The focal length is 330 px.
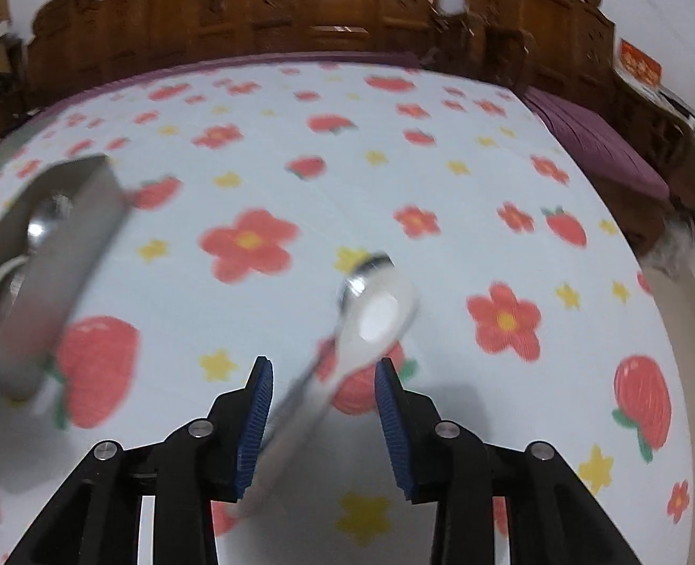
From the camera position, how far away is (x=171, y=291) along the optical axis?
19.1 cm

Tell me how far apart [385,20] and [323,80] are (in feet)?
2.530

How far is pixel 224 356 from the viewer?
6.59 inches

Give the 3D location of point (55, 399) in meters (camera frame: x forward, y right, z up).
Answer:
(0.134, -0.184, -0.075)

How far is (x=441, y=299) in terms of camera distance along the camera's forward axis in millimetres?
197

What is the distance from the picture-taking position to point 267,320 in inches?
7.18

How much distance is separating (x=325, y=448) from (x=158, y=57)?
1.505 meters

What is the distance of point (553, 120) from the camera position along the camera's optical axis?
2.074ft

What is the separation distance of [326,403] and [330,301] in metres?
0.063

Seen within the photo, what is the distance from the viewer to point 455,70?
619 mm

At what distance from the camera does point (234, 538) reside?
0.358ft

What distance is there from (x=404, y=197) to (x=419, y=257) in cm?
6.4

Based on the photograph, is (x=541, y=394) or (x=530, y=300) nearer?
(x=541, y=394)

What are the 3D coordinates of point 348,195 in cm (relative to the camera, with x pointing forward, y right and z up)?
(25.4, 0.2, 6.9)

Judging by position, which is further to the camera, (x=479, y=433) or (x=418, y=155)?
(x=418, y=155)

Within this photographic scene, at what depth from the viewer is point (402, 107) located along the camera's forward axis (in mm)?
379

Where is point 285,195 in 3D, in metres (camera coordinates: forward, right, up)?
(0.252, -0.049, 0.070)

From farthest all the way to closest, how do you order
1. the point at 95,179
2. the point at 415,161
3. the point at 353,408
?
the point at 415,161 > the point at 95,179 > the point at 353,408

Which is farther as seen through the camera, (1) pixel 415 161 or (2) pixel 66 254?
(1) pixel 415 161

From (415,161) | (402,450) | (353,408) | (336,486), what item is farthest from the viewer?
(415,161)

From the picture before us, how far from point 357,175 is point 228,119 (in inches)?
7.91

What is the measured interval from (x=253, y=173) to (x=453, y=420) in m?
0.248

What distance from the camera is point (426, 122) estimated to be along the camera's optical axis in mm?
353
